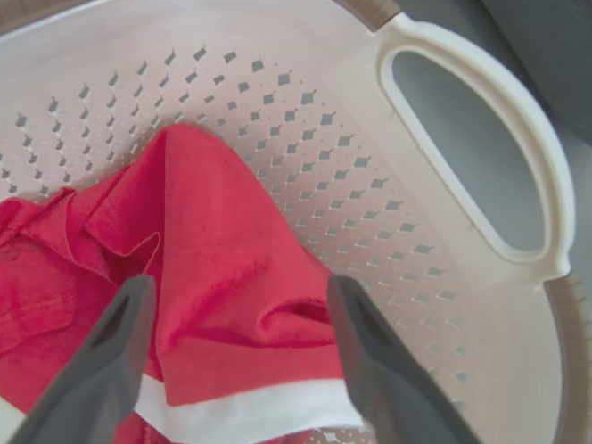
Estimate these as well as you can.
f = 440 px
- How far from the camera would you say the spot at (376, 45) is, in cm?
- 15.5 cm from the camera.
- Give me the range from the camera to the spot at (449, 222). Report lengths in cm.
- Roughly 18.3 cm from the viewpoint.
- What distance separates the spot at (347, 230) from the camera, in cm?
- I'd estimate 21.7 cm.
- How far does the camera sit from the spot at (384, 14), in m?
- About 0.148 m from the camera.
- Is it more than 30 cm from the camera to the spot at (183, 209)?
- no
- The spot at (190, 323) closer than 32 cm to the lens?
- yes
